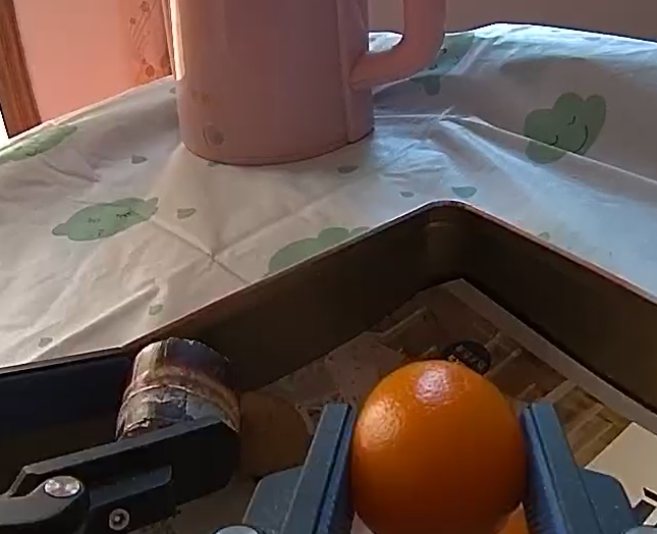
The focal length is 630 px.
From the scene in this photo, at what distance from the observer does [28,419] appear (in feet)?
0.51

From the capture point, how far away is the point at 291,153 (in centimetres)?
39.4

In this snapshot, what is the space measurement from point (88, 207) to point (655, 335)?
334 mm

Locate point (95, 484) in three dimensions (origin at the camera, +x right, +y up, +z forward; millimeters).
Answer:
(-49, -44, 117)

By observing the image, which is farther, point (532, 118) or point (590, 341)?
point (532, 118)

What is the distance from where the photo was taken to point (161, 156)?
0.43 m

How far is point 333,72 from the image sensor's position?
37.9 cm

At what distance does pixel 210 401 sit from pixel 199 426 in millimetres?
18

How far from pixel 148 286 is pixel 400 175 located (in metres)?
0.15

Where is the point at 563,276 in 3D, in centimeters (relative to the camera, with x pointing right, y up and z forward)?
(7.8, -0.3, 19.7)

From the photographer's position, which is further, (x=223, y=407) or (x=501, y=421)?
(x=223, y=407)

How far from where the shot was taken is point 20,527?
9.2 centimetres

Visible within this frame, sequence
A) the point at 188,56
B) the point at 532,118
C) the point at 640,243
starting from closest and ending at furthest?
the point at 640,243 < the point at 532,118 < the point at 188,56

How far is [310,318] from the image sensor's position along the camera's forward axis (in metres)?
0.23

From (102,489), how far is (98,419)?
65 millimetres

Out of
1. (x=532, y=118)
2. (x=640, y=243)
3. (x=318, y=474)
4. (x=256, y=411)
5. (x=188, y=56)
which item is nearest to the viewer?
(x=318, y=474)

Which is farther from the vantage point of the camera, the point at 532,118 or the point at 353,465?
the point at 532,118

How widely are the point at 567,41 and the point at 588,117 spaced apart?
0.07m

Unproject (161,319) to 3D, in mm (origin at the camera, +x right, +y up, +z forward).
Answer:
(-74, -23, 268)

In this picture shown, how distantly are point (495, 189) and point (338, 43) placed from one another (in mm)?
137

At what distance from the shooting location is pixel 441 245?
0.787ft

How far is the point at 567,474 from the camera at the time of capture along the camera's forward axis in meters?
0.09

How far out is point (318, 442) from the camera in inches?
4.22
